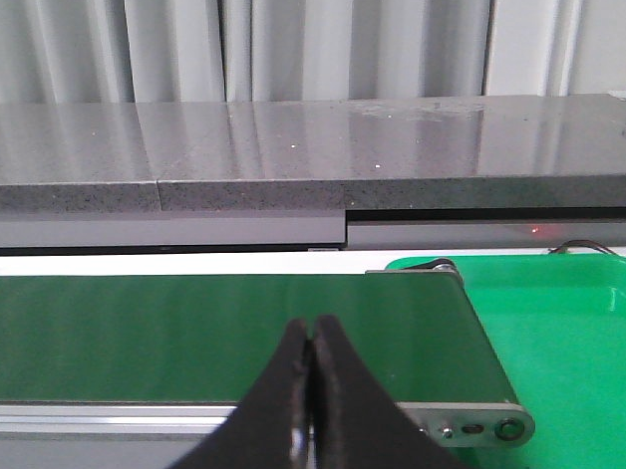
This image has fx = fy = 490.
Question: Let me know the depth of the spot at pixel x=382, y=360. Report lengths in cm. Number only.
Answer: 31.0

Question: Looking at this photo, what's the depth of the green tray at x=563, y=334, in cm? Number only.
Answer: 44.7

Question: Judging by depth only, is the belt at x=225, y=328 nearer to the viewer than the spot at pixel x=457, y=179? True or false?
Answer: True.

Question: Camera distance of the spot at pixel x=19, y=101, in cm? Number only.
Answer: 115.8

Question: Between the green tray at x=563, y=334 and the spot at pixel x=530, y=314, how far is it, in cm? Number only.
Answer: 3.8

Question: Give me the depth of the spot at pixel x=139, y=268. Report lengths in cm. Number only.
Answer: 58.8

